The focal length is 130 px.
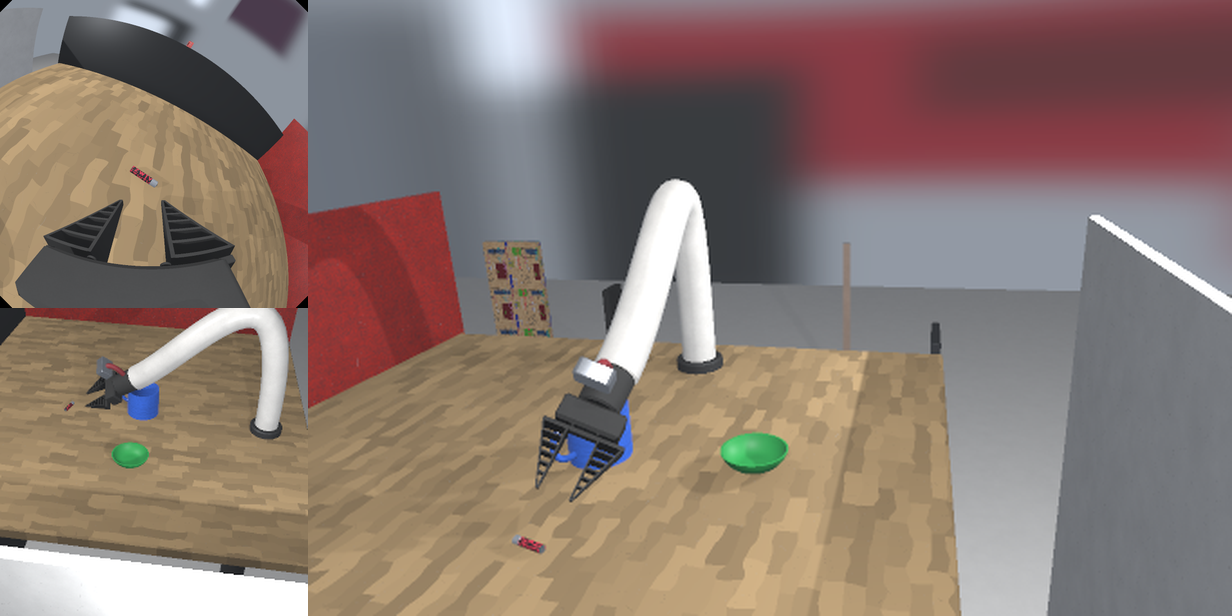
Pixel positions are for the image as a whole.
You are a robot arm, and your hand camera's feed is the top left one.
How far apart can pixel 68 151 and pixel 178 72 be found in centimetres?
40.0

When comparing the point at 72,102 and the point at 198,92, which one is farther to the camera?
the point at 198,92

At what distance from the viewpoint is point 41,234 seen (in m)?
0.082

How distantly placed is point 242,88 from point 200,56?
0.197m

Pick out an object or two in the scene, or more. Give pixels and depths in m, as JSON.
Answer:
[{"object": "battery", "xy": [143, 177], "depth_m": 0.184}]

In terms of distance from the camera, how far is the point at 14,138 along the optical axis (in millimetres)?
122

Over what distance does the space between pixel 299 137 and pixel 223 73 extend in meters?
0.490

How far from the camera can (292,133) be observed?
0.374 metres

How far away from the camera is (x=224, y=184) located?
0.275 m

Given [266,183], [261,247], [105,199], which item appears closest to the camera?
[105,199]

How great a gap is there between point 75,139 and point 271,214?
62.3cm

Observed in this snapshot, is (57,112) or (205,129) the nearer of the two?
(57,112)

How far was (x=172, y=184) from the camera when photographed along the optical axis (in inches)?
8.26

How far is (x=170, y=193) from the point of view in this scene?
0.196 m

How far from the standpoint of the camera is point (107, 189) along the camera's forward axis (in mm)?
157

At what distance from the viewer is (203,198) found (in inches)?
8.63

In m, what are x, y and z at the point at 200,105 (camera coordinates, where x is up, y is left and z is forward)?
(0.184, -0.173, 0.442)

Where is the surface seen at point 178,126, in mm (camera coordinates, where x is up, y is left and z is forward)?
(76, -67, 353)
